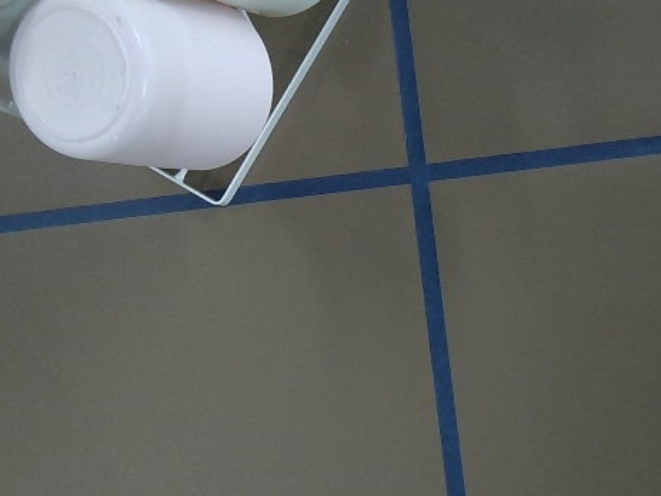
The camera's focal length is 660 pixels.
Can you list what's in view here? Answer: A pale pinkish-white cup, parts of other pale items, a white wire rack, blue lines, a brown surface
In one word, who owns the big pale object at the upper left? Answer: Unknown; the photo can't show that.
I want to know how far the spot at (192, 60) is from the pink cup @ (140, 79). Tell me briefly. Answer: About 2.6 cm apart.
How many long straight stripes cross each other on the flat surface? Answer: Two stripes
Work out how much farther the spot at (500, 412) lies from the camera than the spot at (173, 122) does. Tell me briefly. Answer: 13.0 cm, approximately.
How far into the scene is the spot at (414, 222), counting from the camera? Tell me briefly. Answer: Maybe 37.0 cm.
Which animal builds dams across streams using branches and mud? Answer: Beavers build dams out of branches and mud.
